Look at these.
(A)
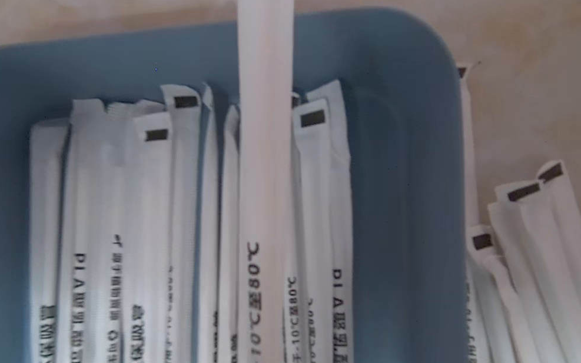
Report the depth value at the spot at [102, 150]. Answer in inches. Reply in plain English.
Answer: Around 6.8 in.
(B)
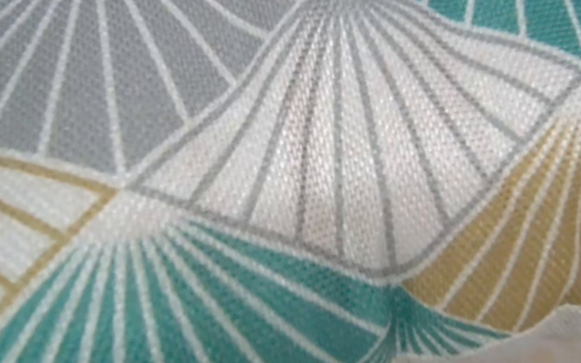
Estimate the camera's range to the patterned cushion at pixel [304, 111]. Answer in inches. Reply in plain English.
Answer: Estimated at 4.7 in.
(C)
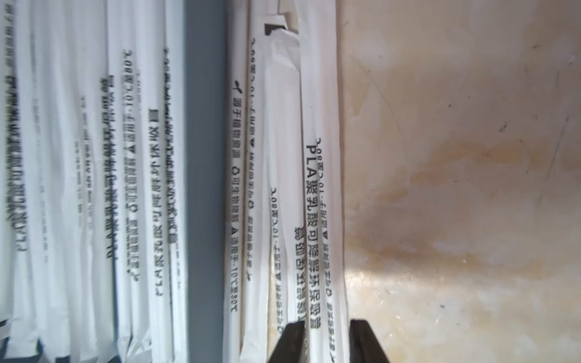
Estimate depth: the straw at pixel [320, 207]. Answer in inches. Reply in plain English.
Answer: I'd say 5.2 in.
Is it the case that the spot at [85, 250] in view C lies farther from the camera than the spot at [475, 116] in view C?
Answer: yep
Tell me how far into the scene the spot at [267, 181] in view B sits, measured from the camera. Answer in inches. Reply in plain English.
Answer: I'd estimate 4.6 in.
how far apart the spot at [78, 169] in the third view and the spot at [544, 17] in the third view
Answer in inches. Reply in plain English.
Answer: Just about 9.1 in.
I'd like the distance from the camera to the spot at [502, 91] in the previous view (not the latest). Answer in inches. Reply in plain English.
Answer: 4.7 in from the camera.
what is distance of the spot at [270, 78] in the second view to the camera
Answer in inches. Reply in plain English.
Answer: It's about 4.7 in away.
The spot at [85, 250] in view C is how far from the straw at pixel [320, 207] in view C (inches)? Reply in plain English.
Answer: Estimated: 5.3 in.
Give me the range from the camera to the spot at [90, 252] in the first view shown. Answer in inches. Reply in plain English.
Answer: Somewhere near 6.4 in.
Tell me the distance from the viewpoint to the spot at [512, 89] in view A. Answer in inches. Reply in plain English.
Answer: I'd say 6.8 in.
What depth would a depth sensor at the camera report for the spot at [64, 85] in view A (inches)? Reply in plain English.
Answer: That's 6.5 in.
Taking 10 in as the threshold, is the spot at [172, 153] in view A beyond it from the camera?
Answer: nope
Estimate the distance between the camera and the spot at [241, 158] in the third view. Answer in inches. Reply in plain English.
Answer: Close to 5.4 in.
